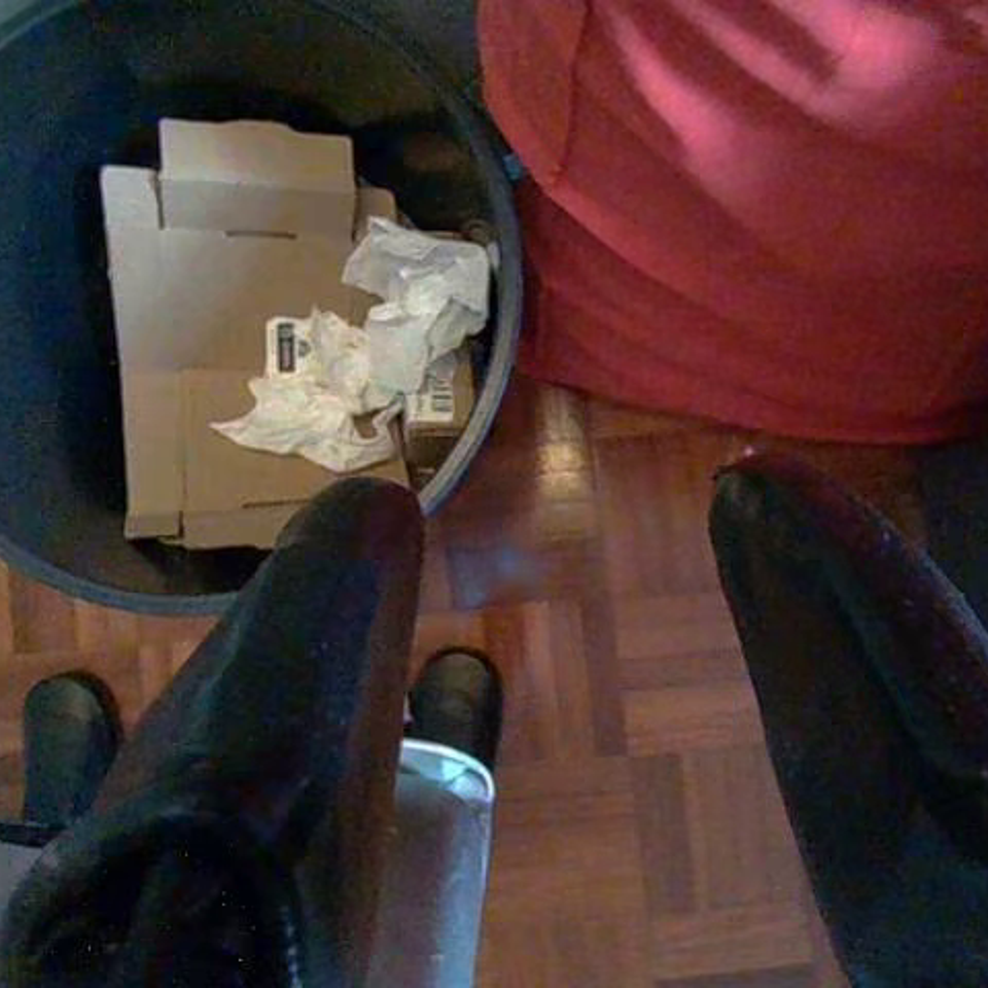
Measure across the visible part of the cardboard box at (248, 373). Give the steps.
Physical size ~ 23.6 cm
Opposite edges: (248, 122), (248, 544)
Size in pixels = 544 - 122 = 422 px
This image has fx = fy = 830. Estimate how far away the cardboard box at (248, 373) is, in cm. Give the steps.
Depth = focal length * physical size / size in pixels = 830 * 23.6 / 422 = 46.4 cm
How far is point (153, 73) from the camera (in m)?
0.428
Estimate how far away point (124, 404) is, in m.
0.479
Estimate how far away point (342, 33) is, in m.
0.396
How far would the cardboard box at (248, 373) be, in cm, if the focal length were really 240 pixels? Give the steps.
Depth = focal length * physical size / size in pixels = 240 * 23.6 / 422 = 13.4 cm
